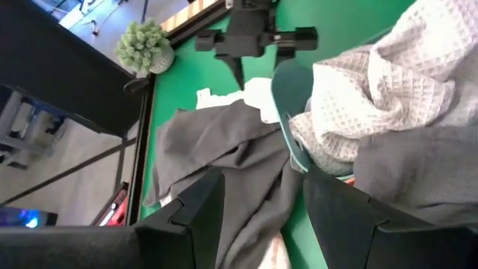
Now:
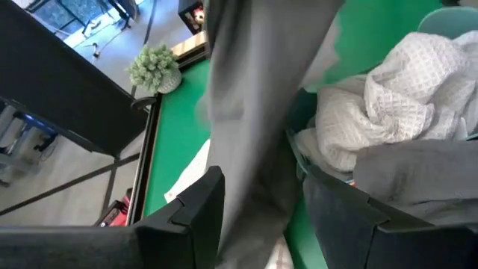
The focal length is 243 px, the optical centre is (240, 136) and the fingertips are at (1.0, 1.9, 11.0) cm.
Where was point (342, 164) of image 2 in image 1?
[342, 153]
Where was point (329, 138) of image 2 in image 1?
[327, 124]
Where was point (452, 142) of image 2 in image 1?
[476, 129]
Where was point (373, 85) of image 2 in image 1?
[378, 61]
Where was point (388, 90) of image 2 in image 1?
[397, 67]
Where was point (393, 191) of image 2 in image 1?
[399, 189]
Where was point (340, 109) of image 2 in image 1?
[338, 90]
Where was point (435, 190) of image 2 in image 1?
[451, 188]
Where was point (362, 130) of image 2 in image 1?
[365, 116]
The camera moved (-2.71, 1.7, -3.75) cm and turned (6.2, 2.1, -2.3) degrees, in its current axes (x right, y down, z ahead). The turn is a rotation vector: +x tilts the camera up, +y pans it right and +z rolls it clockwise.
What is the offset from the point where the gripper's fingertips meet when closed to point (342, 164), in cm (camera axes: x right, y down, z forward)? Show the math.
Match in image 1: (342, 153)
Lens distortion: small
Corrected for the turn = (342, 153) rotated by (-6.2, -2.1, 2.3) degrees = (332, 183)
Shift in y = 183 − 164 = 19 px
Pixels from centre = 183 − 136 = 47 px
Depth = (focal length × move down − pixels from centre × move ahead) / shift = (243 × 1.7 − 47 × (-3.75)) / 19 = (413.1 − (-176.25)) / 19 = 589.35 / 19 = 31.0 cm
Right of the camera = (x − centre x) × depth / focal length = (342 − 240) × 31.0 / 243 = 13.0 cm
Down from the camera = (y − centre y) × depth / focal length = (164 − 136) × 31.0 / 243 = 3.6 cm
From the fingertips = (right, down, depth) − fingertips = (13.0, 3.6, 31.0) − (1.0, 1.9, 11.0) = (12.0, 1.7, 20.0) cm
Between the fingers? no
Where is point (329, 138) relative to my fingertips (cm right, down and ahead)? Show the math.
Match in image 1: (327, 124)
Lens distortion: small
Corrected for the turn = (327, 124) rotated by (-6.2, -2.1, 2.3) degrees = (317, 154)
Shift in y = 154 − 138 = 16 px
Pixels from centre = 154 − 136 = 18 px
Depth = (focal length × move down − pixels from centre × move ahead) / shift = (243 × 1.7 − 18 × (-3.75)) / 16 = (413.1 − (-67.5)) / 16 = 480.6 / 16 = 30.0 cm
Right of the camera = (x − centre x) × depth / focal length = (329 − 240) × 30.0 / 243 = 11.0 cm
Down from the camera = (y − centre y) × depth / focal length = (138 − 136) × 30.0 / 243 = 0.2 cm
From the fingertips = (right, down, depth) − fingertips = (11.0, 0.2, 30.0) − (1.0, 1.9, 11.0) = (10.0, -1.7, 19.0) cm
Between the fingers? no
